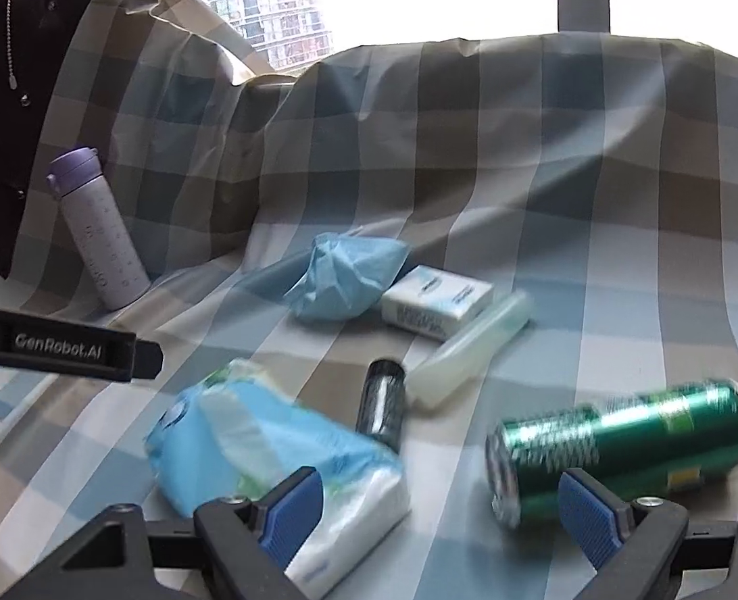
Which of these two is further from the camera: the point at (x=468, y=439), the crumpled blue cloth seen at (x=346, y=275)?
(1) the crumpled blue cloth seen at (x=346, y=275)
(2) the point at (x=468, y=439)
1
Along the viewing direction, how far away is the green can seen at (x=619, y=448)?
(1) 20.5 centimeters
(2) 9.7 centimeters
1
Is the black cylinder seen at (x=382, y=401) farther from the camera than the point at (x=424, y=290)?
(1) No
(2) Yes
1
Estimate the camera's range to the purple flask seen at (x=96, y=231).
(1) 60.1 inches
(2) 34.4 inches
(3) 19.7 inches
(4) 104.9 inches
3
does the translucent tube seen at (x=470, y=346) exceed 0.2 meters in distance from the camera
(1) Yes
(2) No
1
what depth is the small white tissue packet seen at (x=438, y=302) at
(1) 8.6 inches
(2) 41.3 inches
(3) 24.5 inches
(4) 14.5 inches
4
